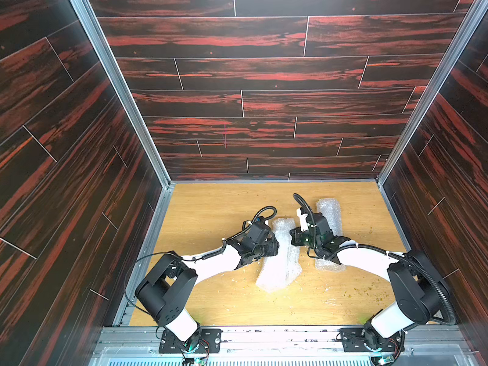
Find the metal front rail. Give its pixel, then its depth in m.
(241, 346), 0.743 m
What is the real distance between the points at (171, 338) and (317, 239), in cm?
58.9
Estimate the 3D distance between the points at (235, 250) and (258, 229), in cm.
10.5
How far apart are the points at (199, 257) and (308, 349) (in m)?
0.509
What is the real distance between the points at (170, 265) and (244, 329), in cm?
45.7
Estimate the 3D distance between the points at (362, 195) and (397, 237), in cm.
25.9
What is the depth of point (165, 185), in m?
1.248
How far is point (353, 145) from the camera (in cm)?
107.9
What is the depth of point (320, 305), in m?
0.831
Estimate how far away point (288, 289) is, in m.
0.853
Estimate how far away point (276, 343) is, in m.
0.754
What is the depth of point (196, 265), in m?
0.496
